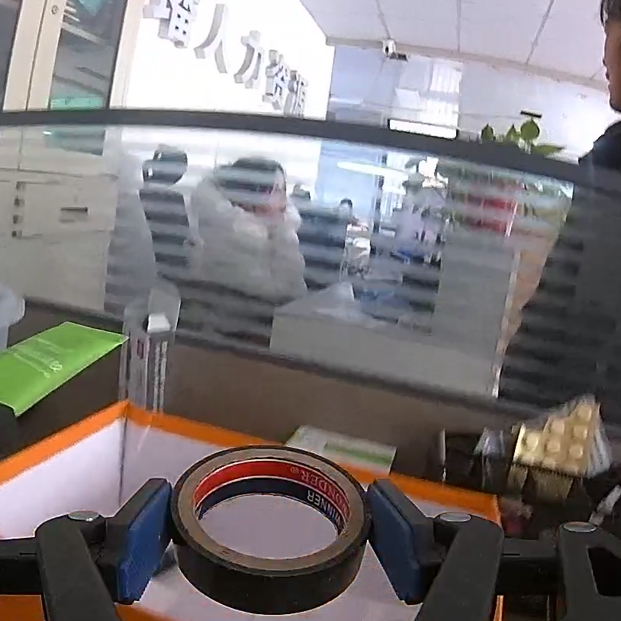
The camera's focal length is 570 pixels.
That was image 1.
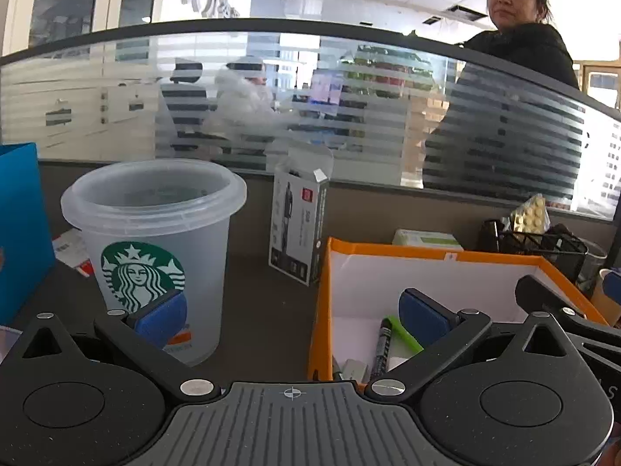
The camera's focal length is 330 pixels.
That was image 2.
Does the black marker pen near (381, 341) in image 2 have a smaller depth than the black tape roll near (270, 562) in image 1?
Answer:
Nope
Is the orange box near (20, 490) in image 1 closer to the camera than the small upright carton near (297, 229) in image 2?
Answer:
Yep
